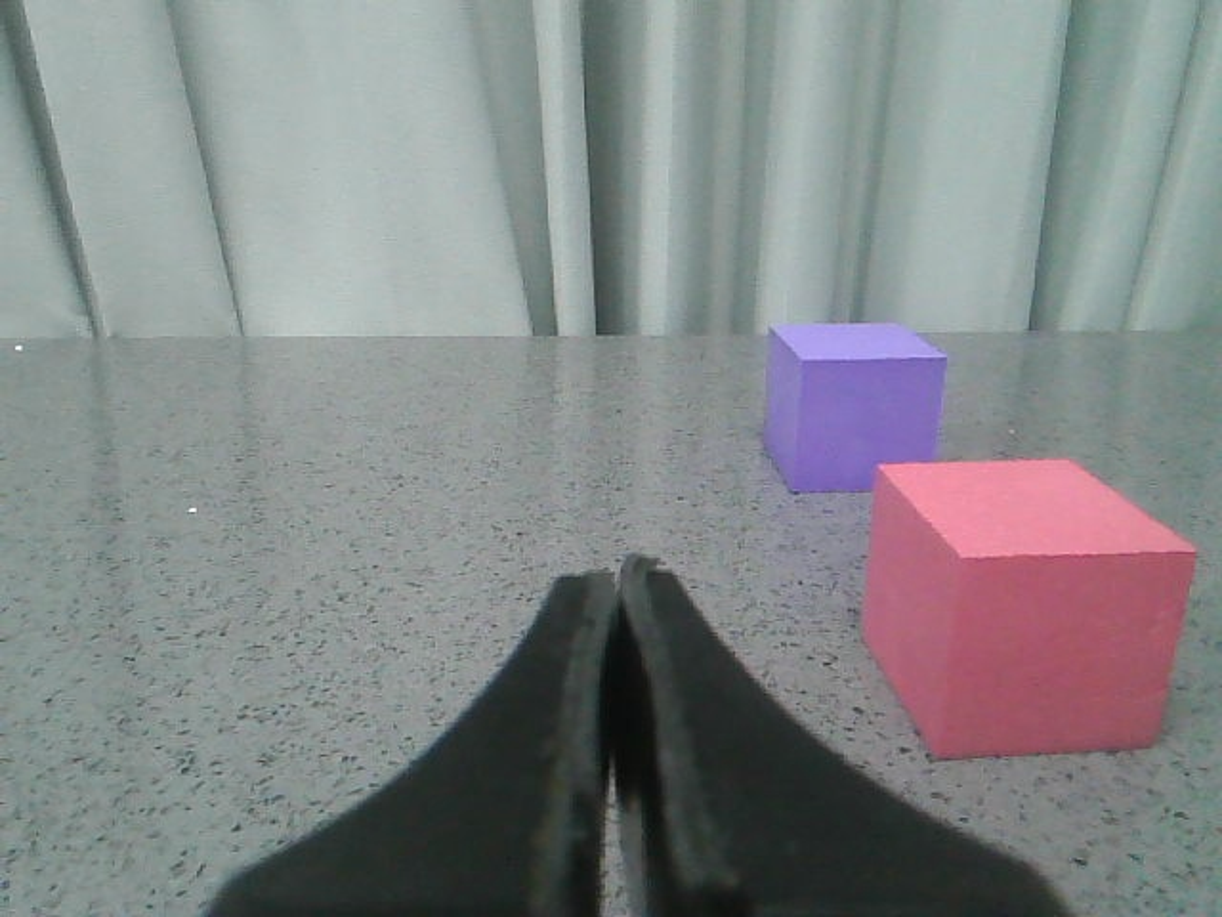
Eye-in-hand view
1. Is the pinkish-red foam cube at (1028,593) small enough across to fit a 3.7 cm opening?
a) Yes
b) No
b
